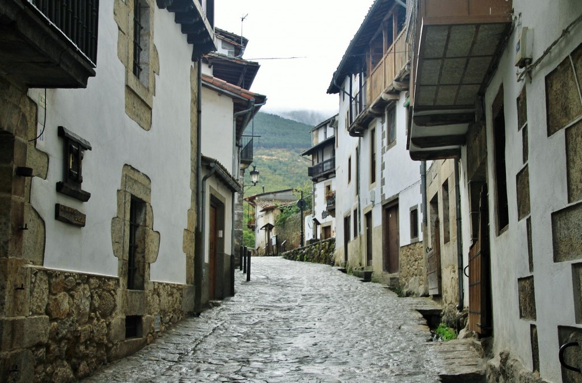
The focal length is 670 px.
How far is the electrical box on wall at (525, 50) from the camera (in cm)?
475.4
